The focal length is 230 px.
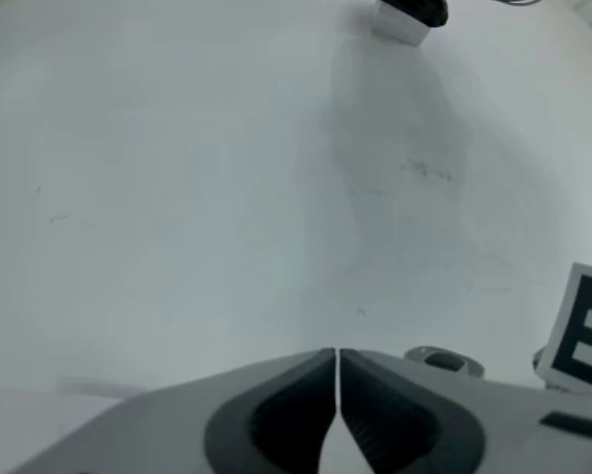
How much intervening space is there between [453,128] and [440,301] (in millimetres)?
249

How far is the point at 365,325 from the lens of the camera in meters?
0.25

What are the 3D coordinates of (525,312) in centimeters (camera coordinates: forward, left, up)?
(24.4, -36.3, -12.5)

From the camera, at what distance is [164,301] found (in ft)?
0.83

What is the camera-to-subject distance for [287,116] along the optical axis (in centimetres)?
26.4

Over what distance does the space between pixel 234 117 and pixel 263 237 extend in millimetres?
152

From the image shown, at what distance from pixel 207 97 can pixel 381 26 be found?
0.28 metres

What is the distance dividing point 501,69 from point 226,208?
1.752ft

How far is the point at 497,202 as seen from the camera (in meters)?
0.26

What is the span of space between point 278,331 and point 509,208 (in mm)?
376

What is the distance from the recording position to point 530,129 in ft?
0.85

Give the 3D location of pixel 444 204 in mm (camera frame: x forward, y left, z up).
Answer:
(257, -191, 44)

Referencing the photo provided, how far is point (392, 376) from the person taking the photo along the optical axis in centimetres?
6.8

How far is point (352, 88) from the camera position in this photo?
0.27 metres

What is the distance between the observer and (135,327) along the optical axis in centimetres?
25.1

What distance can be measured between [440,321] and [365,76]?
346 mm

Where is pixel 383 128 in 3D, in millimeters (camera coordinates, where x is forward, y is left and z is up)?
(263, -108, 142)

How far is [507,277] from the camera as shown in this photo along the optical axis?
0.817ft
